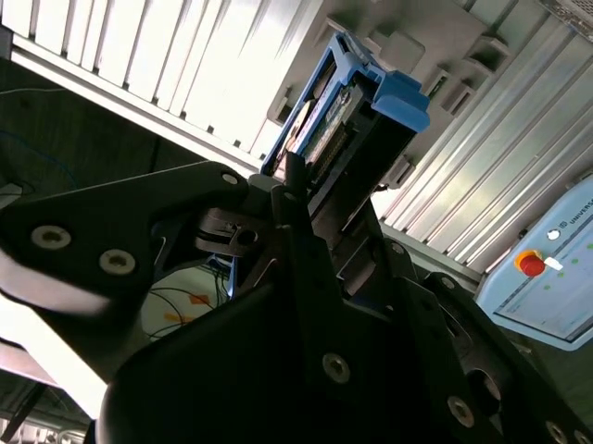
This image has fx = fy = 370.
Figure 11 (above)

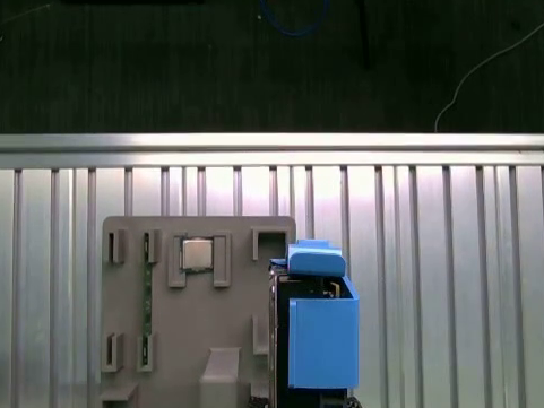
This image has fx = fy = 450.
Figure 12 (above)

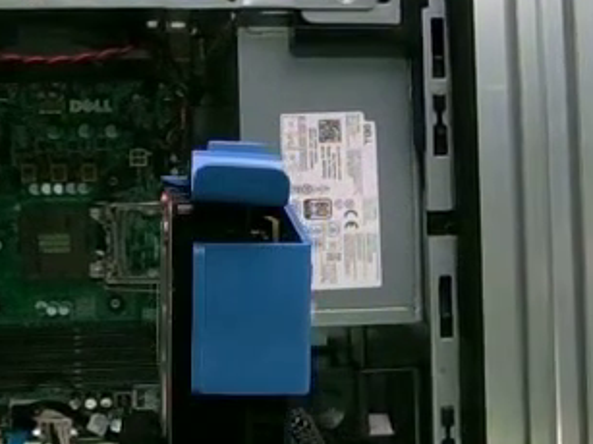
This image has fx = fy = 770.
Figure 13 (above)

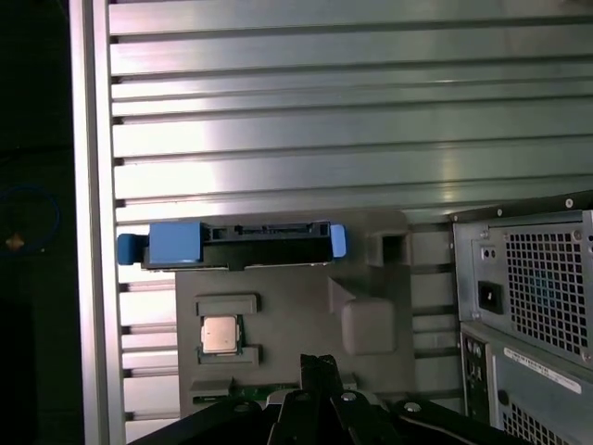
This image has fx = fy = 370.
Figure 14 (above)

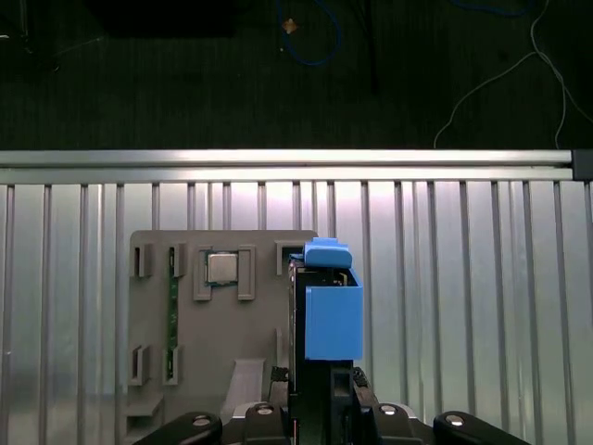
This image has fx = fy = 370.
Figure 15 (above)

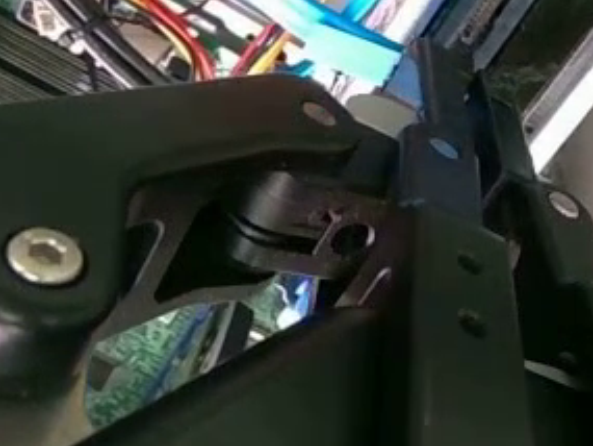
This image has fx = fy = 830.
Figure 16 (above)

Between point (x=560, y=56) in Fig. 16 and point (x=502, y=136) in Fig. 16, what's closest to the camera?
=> Point (x=502, y=136) in Fig. 16.
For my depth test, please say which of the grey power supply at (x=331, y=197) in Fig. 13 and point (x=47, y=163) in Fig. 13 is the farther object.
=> Point (x=47, y=163) in Fig. 13.
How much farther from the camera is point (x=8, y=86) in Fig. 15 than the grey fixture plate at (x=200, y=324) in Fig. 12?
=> 725 millimeters.
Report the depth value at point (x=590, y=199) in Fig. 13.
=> Around 546 millimeters.
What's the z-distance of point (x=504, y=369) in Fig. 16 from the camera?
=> Around 79 millimeters.
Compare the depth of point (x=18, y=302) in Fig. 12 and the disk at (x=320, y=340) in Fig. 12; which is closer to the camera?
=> The disk at (x=320, y=340) in Fig. 12.
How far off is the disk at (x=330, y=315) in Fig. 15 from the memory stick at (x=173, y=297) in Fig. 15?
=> Around 305 millimeters.
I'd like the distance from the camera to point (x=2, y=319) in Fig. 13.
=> Around 448 millimeters.
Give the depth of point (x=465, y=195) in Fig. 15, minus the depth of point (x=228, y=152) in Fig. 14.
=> 88 millimeters.
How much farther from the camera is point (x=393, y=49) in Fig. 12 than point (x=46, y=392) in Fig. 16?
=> 1308 millimeters.
